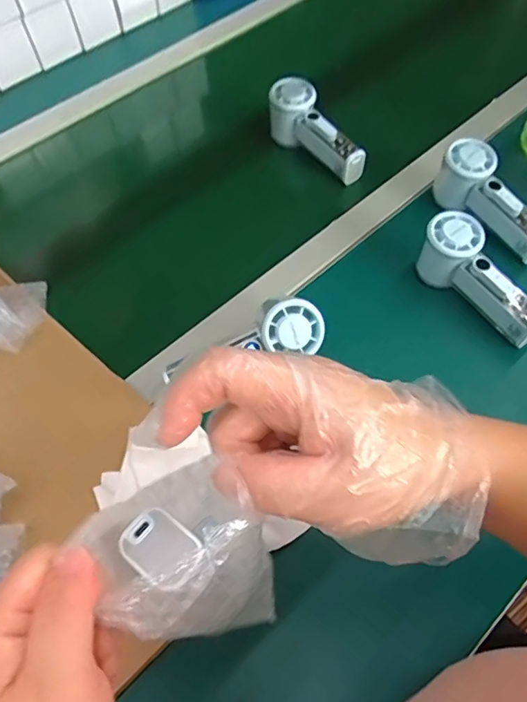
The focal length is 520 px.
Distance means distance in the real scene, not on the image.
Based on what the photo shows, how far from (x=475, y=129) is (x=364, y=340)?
34.4 cm

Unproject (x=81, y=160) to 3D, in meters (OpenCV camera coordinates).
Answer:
(-0.303, -0.312, 0.960)

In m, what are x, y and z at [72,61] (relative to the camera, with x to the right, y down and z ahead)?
(-0.285, -0.428, 0.881)

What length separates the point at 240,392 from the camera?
0.204 m

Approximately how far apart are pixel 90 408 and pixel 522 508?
378 mm

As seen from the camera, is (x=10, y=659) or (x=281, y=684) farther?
(x=281, y=684)

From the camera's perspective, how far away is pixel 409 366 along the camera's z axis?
0.725 meters

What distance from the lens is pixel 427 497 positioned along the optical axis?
212 mm

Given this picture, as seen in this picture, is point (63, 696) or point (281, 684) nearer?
point (63, 696)

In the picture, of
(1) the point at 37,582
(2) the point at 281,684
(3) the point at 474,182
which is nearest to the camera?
(1) the point at 37,582

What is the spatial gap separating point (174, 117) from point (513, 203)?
2.330 feet

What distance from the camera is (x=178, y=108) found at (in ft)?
3.475

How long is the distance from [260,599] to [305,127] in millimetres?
564

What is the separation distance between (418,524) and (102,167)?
1.319 meters

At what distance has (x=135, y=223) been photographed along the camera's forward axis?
4.613 feet

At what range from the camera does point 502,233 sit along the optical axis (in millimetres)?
589

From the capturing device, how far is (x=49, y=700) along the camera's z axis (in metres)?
0.178

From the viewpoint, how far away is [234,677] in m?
0.402

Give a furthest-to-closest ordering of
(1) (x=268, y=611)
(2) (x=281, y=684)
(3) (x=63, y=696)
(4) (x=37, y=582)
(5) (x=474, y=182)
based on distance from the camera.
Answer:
(5) (x=474, y=182)
(2) (x=281, y=684)
(1) (x=268, y=611)
(4) (x=37, y=582)
(3) (x=63, y=696)

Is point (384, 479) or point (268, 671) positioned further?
point (268, 671)

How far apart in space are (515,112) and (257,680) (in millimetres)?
723

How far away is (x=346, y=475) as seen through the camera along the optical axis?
0.198 metres

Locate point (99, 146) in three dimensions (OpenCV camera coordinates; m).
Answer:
(-0.274, -0.337, 0.966)
